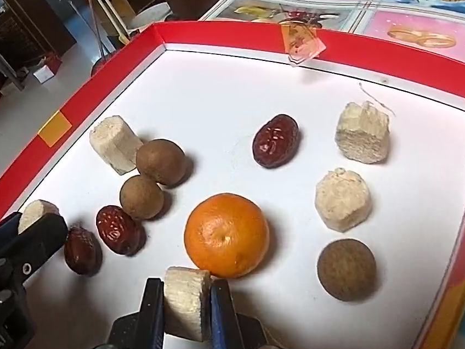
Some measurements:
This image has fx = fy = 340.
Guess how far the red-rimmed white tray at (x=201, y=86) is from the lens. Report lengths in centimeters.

22.3 cm

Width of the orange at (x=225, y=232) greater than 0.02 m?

yes

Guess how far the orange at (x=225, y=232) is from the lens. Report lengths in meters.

0.118 m

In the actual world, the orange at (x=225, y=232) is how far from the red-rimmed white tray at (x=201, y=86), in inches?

5.4 in

